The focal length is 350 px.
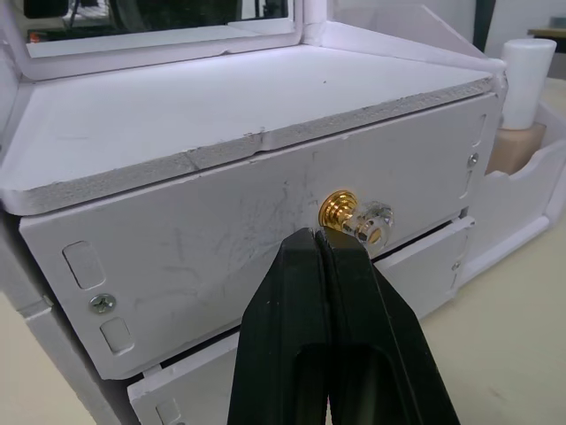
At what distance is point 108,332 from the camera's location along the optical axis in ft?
0.272

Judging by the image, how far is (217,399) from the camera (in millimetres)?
110

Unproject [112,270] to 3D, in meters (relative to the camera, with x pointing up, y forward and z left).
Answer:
(-0.013, 0.077, 0.037)

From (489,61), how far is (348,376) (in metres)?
0.130

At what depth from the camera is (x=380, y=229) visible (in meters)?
0.108

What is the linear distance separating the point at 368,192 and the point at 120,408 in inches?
3.71

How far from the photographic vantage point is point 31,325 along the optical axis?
2.95 inches

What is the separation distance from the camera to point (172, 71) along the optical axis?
0.532 ft

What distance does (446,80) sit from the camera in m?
0.118

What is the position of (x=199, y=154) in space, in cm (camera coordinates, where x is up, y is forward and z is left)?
(1.2, 7.7, 1.8)

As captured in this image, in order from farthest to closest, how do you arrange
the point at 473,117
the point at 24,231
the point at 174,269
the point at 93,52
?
the point at 93,52, the point at 473,117, the point at 174,269, the point at 24,231

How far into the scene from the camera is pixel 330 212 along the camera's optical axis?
4.01 inches

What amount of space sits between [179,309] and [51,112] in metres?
0.079

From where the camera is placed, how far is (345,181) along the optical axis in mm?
101

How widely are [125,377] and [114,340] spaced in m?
0.012

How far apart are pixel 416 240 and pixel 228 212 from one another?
0.090m

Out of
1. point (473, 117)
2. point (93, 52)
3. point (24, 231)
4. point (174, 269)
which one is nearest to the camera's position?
point (24, 231)

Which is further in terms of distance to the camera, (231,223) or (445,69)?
(445,69)

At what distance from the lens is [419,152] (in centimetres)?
11.4

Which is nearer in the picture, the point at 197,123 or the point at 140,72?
the point at 197,123

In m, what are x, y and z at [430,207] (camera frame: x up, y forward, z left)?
(0.001, 0.131, -0.056)

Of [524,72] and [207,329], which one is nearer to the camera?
[207,329]

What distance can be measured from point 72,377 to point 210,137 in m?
0.067
